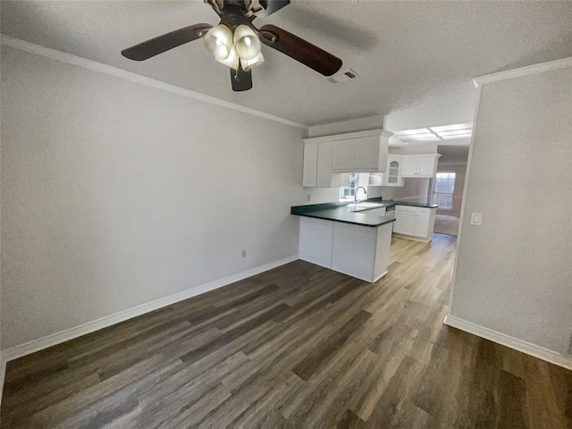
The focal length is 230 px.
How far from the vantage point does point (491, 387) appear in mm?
1683

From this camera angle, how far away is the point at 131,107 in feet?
7.28

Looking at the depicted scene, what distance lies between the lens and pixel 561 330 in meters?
1.89

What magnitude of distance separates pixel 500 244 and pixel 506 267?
216 mm

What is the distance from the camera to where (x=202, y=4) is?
130 cm

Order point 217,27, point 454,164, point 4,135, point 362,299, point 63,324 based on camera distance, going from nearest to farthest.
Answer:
point 217,27 → point 4,135 → point 63,324 → point 362,299 → point 454,164

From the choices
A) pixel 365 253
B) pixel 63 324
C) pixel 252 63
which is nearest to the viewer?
pixel 252 63

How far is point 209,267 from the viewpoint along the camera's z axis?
300 centimetres

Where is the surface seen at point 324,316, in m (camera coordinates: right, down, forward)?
(0.43, 1.13, 2.52)

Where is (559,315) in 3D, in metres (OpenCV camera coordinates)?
(2.27, 0.84, 1.90)

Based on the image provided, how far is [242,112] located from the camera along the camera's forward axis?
3.10 meters

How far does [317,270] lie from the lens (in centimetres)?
378

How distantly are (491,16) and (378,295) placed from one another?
277 centimetres

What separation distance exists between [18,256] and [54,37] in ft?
5.46

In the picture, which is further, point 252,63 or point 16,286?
point 16,286

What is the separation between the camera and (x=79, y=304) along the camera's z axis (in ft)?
6.85

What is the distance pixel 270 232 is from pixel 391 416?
8.62 feet

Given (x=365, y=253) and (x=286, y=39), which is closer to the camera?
(x=286, y=39)

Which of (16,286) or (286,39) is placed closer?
(286,39)

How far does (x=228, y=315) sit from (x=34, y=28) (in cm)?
276

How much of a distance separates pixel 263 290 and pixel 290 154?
222 centimetres

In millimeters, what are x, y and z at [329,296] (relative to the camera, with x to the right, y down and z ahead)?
(561, 1059, 2957)

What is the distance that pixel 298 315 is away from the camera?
254 centimetres
